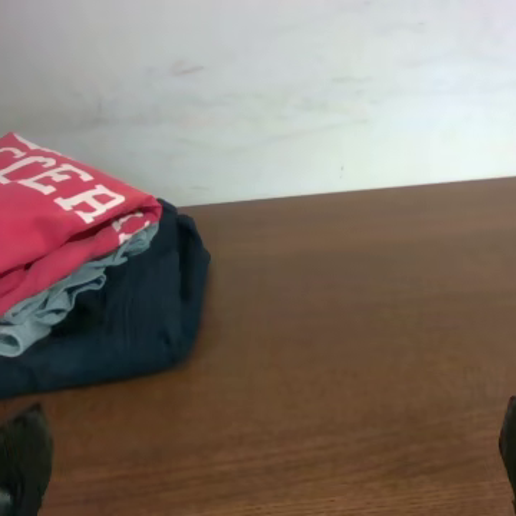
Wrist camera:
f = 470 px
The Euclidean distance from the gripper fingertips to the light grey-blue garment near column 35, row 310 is 0.287 m.
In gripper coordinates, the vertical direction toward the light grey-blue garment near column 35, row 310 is down.
